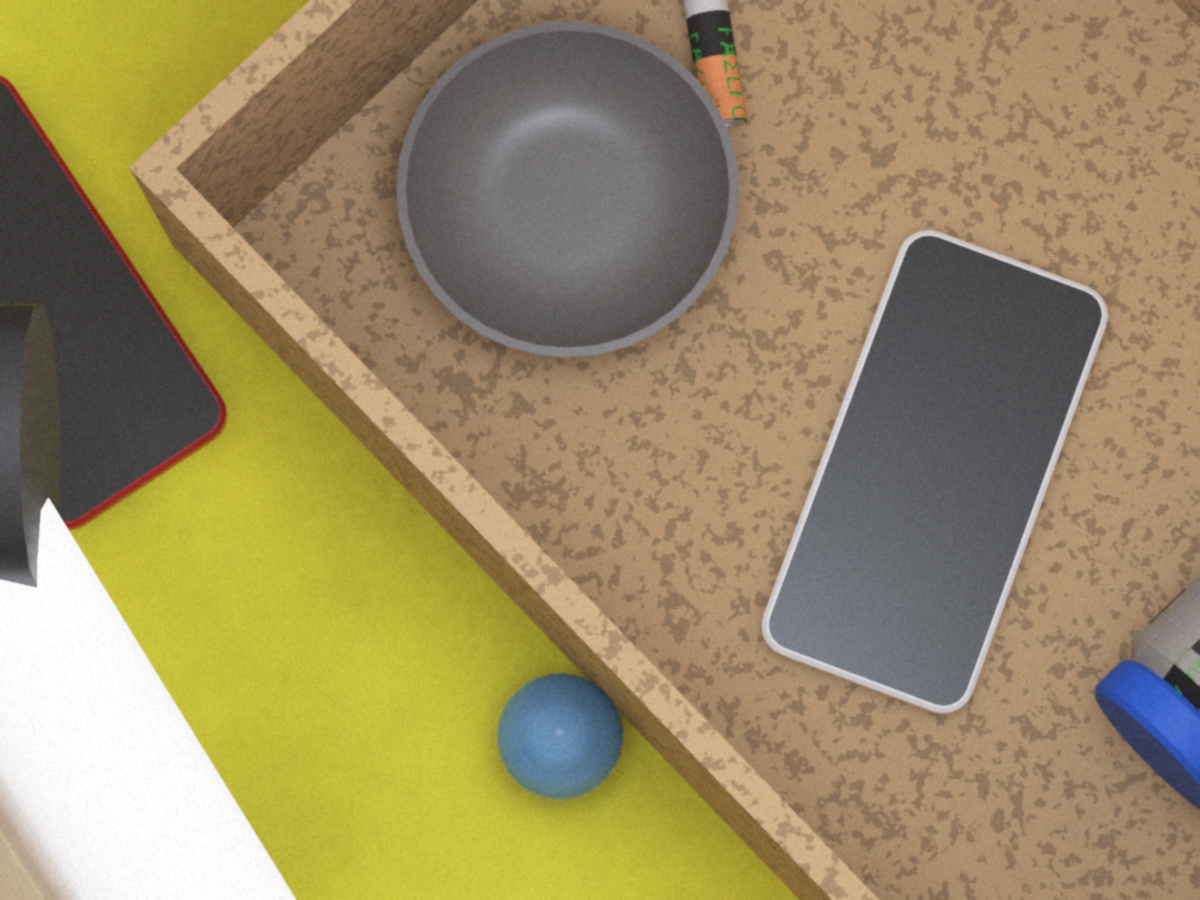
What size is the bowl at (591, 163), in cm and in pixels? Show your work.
True size ~ 10.8 cm
Edges: (448, 308), (686, 69)
Size in the image = sqrt((686 - 448)**2 + (308 - 69)**2) = 337 px
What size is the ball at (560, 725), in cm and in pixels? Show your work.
True size ~ 3.9 cm
Edges: (560, 673), (560, 800)
Size in the image = 800 - 673 = 127 px
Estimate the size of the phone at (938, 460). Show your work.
True size ~ 14.5 cm
Edges: (857, 683), (1013, 259)
Size in the image = sqrt((1013 - 857)**2 + (683 - 259)**2) = 452 px
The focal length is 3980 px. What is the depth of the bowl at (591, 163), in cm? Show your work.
Depth = focal length * true size / size in the image = 3980 * 10.8 / 337 = 127.5 cm
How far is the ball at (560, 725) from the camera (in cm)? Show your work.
Depth = focal length * true size / size in the image = 3980 * 3.9 / 127 = 122.2 cm
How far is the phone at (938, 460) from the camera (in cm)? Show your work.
Depth = focal length * true size / size in the image = 3980 * 14.5 / 452 = 127.7 cm
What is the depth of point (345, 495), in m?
1.28
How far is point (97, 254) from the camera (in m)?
1.28
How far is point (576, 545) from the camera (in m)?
1.27
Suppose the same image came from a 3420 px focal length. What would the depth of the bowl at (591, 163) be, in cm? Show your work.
Depth = focal length * true size / size in the image = 3420 * 10.8 / 337 = 109.6 cm
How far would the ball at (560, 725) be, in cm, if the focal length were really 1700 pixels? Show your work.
Depth = focal length * true size / size in the image = 1700 * 3.9 / 127 = 52.2 cm
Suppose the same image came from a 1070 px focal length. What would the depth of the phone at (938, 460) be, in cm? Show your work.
Depth = focal length * true size / size in the image = 1070 * 14.5 / 452 = 34.3 cm
